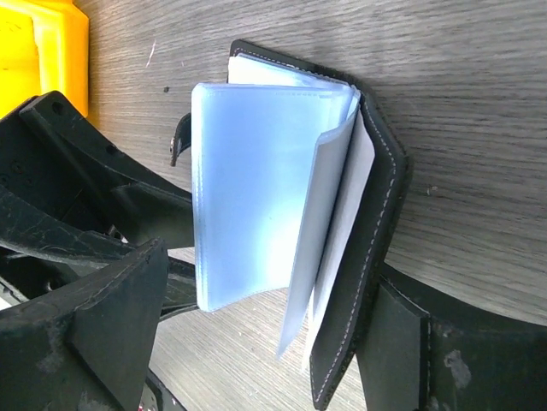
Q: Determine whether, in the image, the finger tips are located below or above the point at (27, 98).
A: below
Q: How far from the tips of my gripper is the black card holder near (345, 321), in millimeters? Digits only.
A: 53
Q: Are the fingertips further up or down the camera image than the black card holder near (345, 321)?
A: up
